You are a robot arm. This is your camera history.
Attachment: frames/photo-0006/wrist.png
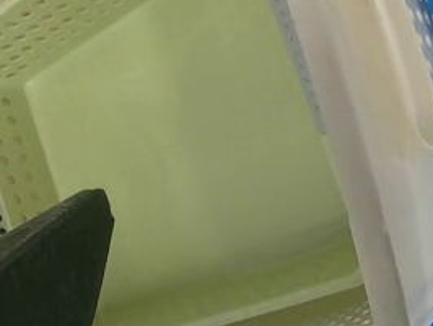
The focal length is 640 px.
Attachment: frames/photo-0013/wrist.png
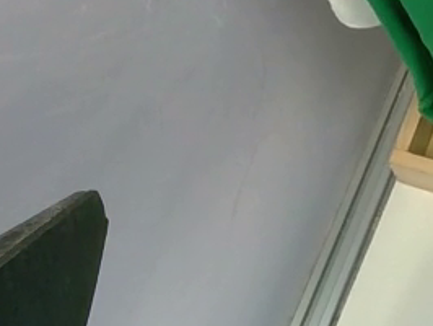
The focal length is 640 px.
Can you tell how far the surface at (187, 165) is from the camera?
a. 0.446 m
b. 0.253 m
a.
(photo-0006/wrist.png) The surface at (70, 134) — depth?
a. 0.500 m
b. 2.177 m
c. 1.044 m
a.
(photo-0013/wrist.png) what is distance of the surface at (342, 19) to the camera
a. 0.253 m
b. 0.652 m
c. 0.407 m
c.
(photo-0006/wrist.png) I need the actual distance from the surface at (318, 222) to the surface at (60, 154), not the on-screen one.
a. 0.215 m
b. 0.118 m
a.
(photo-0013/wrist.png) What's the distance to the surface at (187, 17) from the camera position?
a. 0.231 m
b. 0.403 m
b.
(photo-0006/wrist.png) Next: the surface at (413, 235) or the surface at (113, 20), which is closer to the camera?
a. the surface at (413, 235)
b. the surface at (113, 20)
a.
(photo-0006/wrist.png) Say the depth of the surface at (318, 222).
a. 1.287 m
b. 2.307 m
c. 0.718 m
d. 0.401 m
d.
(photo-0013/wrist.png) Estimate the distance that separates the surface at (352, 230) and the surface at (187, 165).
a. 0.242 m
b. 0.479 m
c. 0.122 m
a.
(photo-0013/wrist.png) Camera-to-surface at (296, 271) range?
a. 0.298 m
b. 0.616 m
b.
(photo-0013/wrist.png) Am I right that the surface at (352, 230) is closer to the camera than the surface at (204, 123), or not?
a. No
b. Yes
a.
